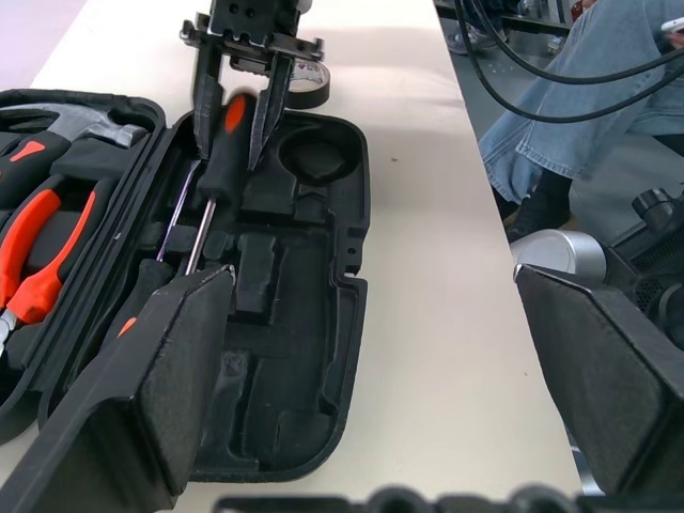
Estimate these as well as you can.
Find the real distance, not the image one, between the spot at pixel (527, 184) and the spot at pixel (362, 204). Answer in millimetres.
roughly 1037 millimetres
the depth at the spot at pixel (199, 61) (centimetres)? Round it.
roughly 26 centimetres
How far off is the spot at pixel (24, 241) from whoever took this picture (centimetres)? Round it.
roughly 24 centimetres
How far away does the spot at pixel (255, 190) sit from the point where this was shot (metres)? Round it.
roughly 0.27 metres
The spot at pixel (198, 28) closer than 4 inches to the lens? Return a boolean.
false
